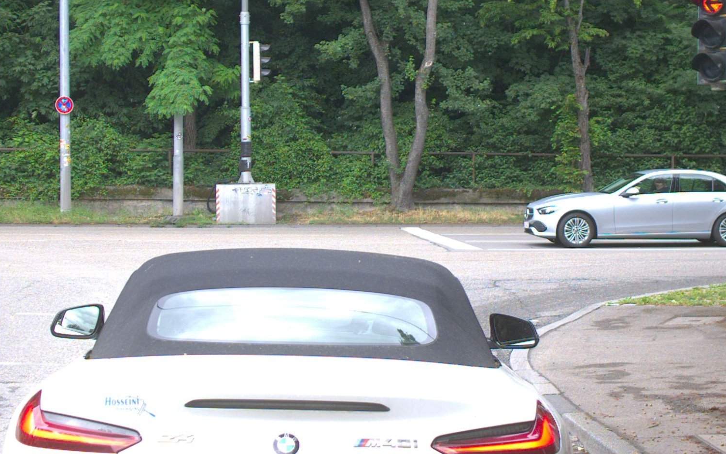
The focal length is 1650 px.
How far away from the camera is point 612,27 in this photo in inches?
1673

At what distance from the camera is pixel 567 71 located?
43.6 meters

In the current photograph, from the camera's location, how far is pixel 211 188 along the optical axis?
40782 millimetres

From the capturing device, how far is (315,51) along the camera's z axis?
43145mm

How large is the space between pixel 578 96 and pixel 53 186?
13.1 meters

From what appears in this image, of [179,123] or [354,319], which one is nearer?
[354,319]

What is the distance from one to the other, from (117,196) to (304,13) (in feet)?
21.0

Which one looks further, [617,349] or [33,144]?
[33,144]

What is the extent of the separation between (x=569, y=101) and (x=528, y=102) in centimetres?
348

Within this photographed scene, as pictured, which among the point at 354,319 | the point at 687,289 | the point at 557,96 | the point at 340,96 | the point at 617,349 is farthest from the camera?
the point at 340,96

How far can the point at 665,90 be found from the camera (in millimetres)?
41096

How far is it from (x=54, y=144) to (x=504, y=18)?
11.6 meters

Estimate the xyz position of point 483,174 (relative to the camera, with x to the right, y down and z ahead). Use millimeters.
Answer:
(3015, -1295, 41407)

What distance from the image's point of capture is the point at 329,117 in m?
43.8

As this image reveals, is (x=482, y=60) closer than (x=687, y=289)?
No

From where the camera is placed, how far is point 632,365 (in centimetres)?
1377

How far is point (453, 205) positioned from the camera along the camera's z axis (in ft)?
134

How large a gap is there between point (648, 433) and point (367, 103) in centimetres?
3434

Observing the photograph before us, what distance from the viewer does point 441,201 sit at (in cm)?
4083

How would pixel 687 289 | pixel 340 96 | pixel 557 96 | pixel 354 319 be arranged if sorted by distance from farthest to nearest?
pixel 340 96 → pixel 557 96 → pixel 687 289 → pixel 354 319

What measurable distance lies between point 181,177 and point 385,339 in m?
36.4

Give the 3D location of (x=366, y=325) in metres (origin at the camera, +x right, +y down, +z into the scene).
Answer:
(0.01, 0.31, 5.33)

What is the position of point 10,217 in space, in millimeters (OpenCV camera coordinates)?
(-8315, -217, 38847)
